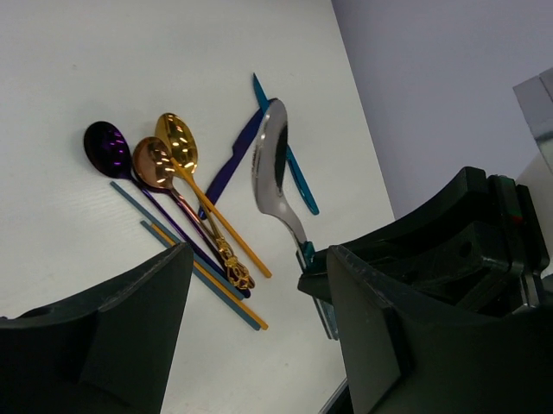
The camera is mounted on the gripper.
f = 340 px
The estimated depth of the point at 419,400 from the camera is 6.6 centimetres.
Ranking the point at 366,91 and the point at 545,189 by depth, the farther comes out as the point at 366,91.
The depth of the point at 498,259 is 13.2 centimetres.
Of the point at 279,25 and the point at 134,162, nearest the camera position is the point at 134,162.
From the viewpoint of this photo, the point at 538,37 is 47.7 centimetres away.
